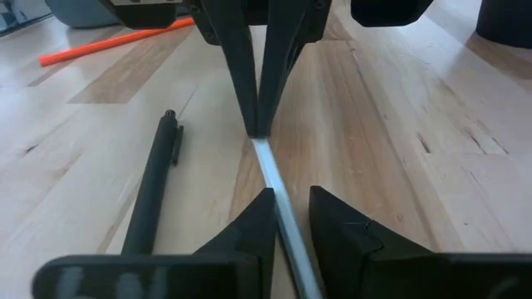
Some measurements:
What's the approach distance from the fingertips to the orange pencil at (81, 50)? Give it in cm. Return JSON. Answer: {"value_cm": 18.1}
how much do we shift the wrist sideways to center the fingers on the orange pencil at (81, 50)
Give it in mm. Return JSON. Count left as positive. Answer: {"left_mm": 191}
